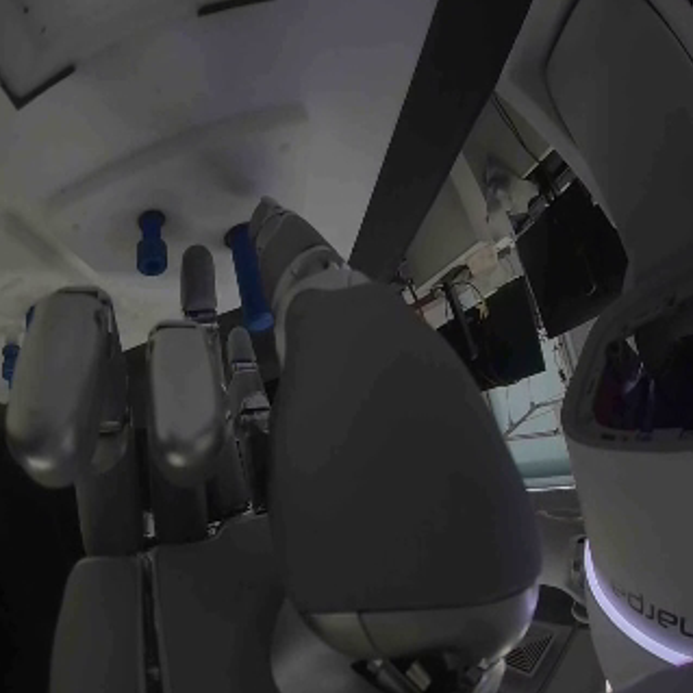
- Is the point at (285,133) nearer to the point the photo was taken from than the point at (561,285)? (Y/N)
- Y
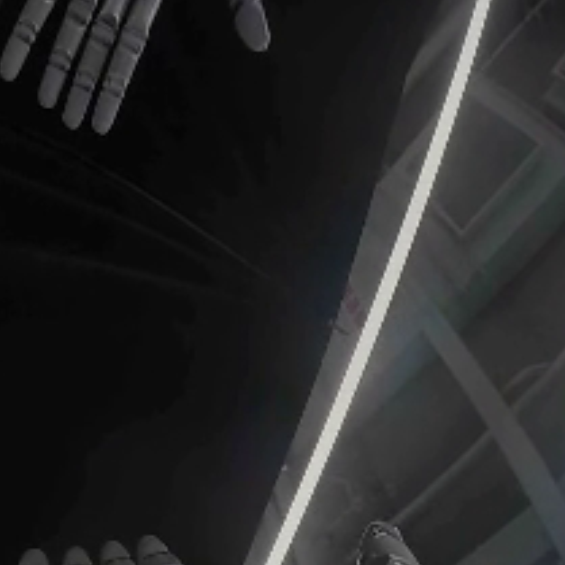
- Is the point at (414,333) nearer to the point the photo was taken from than the point at (506,350)? (Y/N)
- N
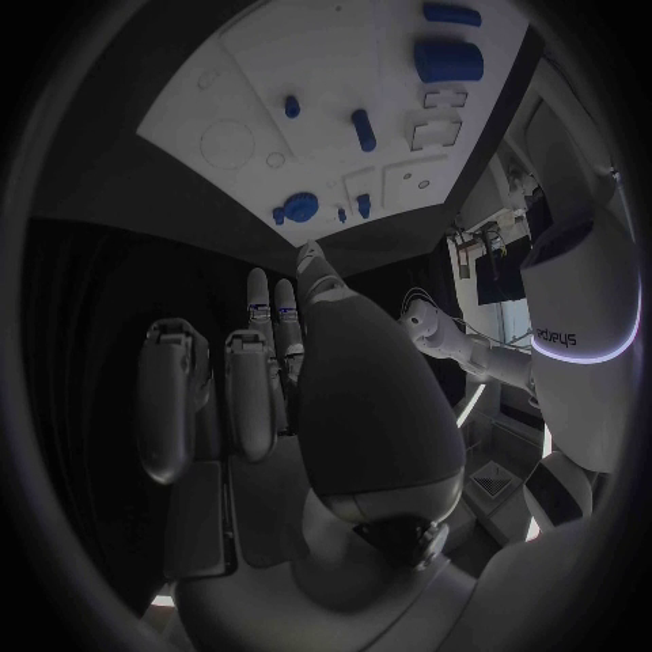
- Is the point at (389,178) nearer to the point the photo was taken from than the point at (356,140)? (Y/N)
- N
